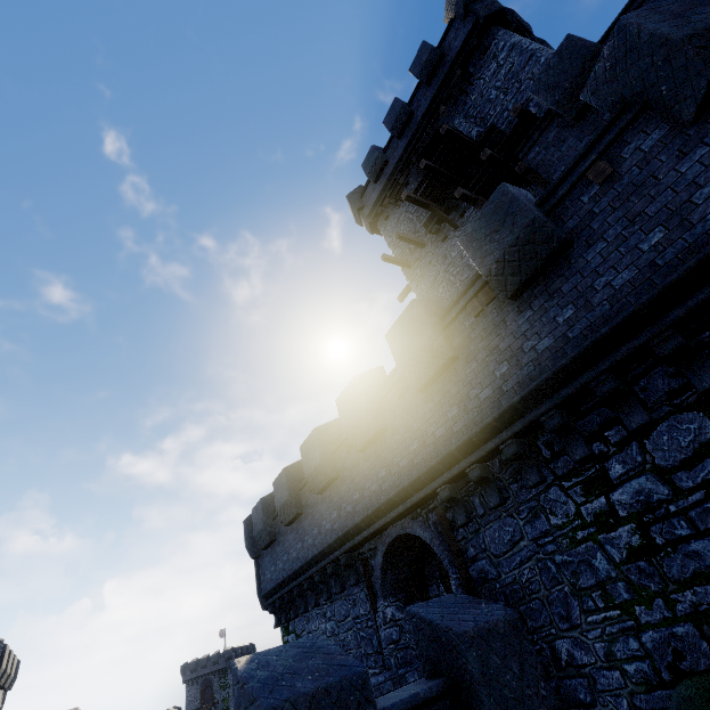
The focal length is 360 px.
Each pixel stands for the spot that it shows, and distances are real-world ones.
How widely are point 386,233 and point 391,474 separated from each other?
47.6 feet

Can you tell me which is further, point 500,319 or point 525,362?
point 500,319

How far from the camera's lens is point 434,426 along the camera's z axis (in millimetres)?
8351

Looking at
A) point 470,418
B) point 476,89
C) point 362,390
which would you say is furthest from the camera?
point 476,89

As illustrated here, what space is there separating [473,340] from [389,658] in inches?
322

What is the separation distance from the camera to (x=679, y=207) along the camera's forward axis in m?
4.97

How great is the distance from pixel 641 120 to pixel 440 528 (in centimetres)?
843

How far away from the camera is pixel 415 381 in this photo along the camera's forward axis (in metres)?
8.59

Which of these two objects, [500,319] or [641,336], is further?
[500,319]

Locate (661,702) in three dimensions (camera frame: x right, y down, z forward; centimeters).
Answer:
(409, 464, 490)

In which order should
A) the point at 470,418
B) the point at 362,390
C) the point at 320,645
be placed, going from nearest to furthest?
1. the point at 320,645
2. the point at 470,418
3. the point at 362,390

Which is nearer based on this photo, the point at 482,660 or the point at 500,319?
the point at 482,660

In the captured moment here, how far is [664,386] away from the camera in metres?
5.27

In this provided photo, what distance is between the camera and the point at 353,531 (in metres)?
10.6

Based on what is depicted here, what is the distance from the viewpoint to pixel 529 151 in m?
10.3

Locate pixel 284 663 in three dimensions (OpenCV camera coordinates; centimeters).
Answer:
(-92, 402, 475)

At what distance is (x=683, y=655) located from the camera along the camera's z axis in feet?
15.7

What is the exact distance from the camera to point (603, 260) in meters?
5.71

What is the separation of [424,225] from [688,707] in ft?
52.6

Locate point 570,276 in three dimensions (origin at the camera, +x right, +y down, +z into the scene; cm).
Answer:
(361, -131, 612)

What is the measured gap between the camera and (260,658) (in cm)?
493

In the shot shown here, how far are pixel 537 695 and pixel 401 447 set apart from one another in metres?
4.93

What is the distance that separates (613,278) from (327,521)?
34.0ft
